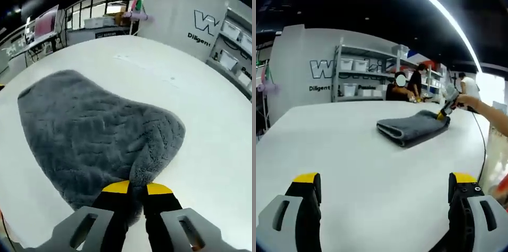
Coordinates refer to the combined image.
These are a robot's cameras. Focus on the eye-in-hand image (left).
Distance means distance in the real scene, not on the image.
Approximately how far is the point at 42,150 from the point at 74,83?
156 mm

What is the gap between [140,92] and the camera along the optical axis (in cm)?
24.5

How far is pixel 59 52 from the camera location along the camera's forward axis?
0.457 metres

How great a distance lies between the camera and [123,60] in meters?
0.357

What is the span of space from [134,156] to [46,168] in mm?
122

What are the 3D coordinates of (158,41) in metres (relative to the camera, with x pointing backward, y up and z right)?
(-1.939, 1.970, 0.703)

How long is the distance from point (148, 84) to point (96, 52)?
32.3cm

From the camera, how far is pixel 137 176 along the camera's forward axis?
0.095 metres

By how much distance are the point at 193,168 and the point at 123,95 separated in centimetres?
19.7

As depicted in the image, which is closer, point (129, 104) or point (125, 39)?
point (129, 104)

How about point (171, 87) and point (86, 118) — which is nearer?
point (86, 118)

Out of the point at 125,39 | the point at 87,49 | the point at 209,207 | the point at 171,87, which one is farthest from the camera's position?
the point at 125,39

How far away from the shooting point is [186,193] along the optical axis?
0.128 meters

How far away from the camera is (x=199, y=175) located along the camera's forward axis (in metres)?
0.144

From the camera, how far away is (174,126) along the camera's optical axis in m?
0.124

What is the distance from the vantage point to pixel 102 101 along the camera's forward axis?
0.592ft

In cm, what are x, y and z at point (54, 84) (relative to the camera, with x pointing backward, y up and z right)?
(-20.9, 9.8, -16.9)
